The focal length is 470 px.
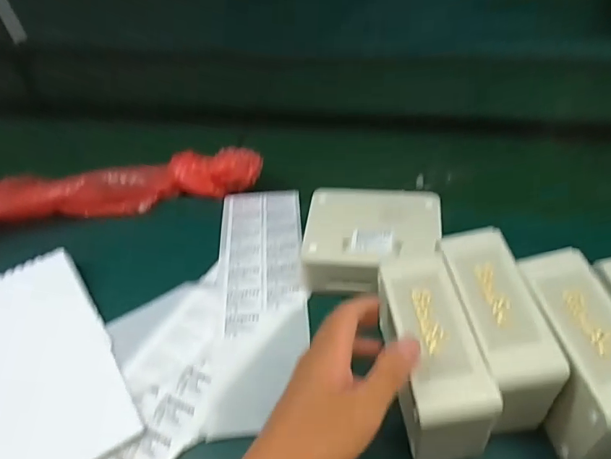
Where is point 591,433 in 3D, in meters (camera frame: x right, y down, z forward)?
(0.193, 0.137, 0.303)

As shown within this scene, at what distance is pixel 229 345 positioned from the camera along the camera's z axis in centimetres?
45.6

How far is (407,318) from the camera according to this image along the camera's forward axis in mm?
346

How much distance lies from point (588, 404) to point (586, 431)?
0.024 meters

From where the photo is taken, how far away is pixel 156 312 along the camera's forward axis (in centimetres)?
48.5

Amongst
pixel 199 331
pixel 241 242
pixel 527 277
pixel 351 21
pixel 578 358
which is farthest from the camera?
pixel 351 21

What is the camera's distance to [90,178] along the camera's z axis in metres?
0.579

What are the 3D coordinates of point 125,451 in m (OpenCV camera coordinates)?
(-0.148, 0.183, 0.399)

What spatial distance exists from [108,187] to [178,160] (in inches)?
3.46

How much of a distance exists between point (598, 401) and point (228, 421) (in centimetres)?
28.6

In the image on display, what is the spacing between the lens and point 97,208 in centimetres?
58.5

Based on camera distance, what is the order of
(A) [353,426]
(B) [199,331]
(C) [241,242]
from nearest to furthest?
(A) [353,426] < (B) [199,331] < (C) [241,242]

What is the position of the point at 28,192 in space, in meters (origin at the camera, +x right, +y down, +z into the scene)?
(-0.325, -0.043, 0.574)

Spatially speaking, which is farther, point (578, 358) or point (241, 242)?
point (241, 242)

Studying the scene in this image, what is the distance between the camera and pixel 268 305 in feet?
1.592

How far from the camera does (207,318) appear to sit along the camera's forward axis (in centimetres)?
47.5

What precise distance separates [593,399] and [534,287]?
0.285 ft

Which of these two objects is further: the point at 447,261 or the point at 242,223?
the point at 242,223

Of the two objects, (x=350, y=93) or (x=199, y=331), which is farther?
(x=350, y=93)

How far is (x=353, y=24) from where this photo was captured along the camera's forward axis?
0.836m

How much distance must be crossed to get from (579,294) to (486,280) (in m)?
0.067

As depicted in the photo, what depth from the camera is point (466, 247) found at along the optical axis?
0.380 metres
